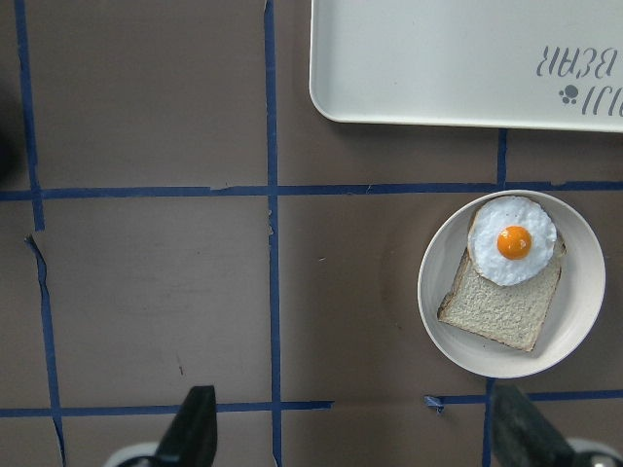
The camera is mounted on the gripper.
The forward distance from the fingertips along the gripper's pointing direction to the plate near (576,302) is 32 cm.
The alignment correction needed for the orange yolk in the gripper frame is 18 cm right and 2 cm up.
To be level with the orange yolk, the gripper must still advance 29 cm.
The off-center distance of the bread from the gripper centerline is 19 cm right.
